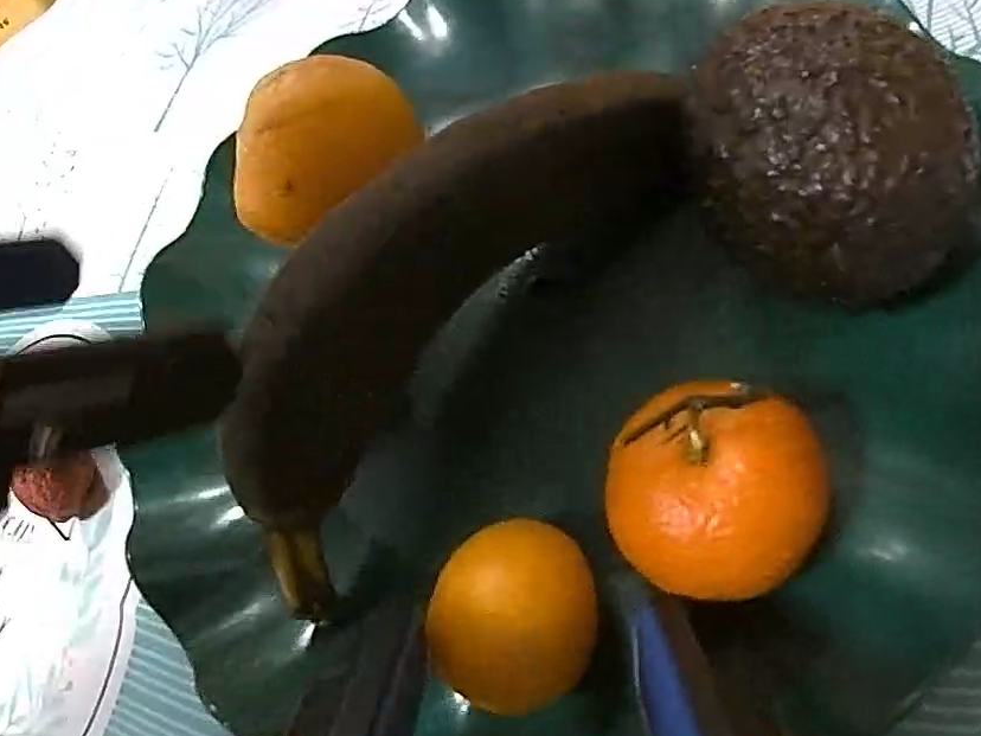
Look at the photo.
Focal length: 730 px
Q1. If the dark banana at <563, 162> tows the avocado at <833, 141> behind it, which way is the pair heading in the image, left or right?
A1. left

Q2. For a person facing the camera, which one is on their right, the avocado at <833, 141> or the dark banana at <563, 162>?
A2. the dark banana

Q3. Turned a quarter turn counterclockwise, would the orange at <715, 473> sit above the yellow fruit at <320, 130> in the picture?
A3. yes

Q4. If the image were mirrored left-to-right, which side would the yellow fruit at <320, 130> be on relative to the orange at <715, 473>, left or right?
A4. right

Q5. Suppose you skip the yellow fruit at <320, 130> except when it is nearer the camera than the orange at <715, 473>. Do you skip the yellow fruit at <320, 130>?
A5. yes

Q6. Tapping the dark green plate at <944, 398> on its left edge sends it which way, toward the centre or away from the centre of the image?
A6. away from the centre

